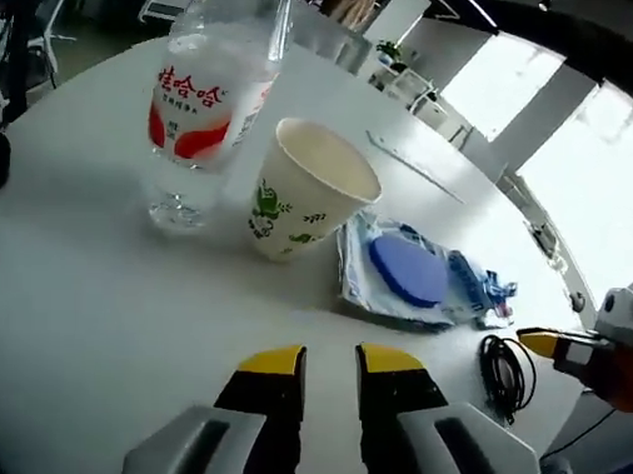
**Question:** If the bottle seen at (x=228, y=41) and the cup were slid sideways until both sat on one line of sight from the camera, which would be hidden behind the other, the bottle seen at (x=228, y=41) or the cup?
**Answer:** The cup.

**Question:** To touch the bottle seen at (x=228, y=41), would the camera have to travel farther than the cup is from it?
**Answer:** No.

